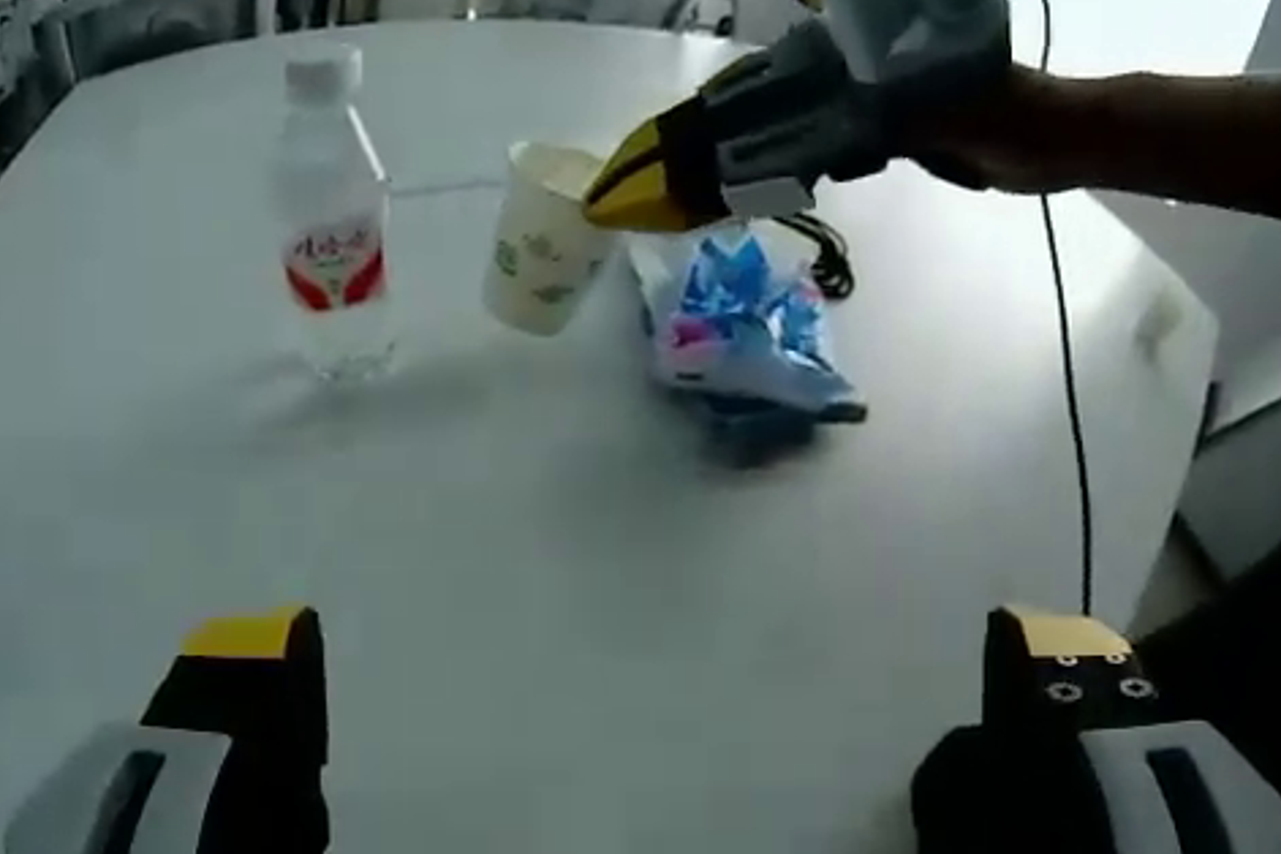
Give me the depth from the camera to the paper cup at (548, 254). approximately 27.8 centimetres
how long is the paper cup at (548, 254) approximately 10.2 centimetres
